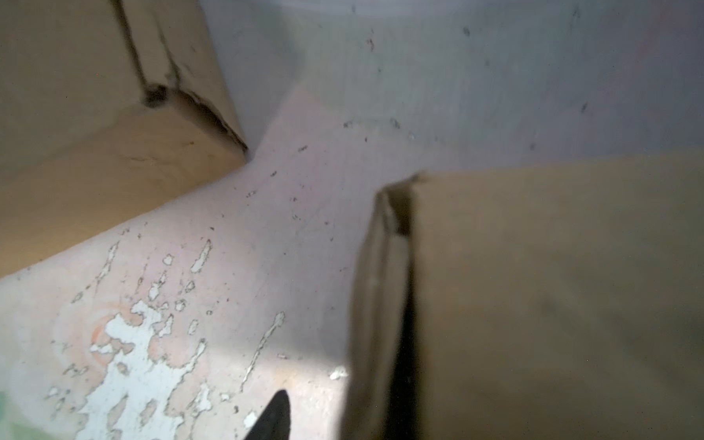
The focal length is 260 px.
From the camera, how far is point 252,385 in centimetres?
12.0

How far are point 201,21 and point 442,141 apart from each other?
0.115 m

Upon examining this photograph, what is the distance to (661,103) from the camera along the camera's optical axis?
127mm

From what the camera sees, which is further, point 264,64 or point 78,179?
point 264,64

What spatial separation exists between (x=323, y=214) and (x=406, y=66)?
0.240ft

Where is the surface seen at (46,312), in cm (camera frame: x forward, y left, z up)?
(12.1, 14.8, -4.1)

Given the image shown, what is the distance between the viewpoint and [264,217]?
0.123 metres

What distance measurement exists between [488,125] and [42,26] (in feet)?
0.493

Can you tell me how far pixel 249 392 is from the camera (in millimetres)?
120

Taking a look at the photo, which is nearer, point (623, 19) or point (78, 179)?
point (78, 179)

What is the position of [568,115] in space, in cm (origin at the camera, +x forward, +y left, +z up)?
(12.6, -9.7, 4.3)

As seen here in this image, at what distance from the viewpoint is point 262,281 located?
0.122m

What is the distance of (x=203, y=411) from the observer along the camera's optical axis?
4.70 inches

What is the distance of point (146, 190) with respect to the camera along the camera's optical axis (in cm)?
10.6

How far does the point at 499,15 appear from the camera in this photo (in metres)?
0.128

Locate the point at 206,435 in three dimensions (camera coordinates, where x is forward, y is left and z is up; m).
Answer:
(0.119, 0.072, -0.099)

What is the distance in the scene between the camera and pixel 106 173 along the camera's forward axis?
87 mm

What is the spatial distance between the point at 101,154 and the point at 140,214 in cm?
5.3

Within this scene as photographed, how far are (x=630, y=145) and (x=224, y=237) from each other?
0.622ft

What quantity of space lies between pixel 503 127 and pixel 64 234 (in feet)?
0.639

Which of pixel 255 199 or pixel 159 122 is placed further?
pixel 255 199
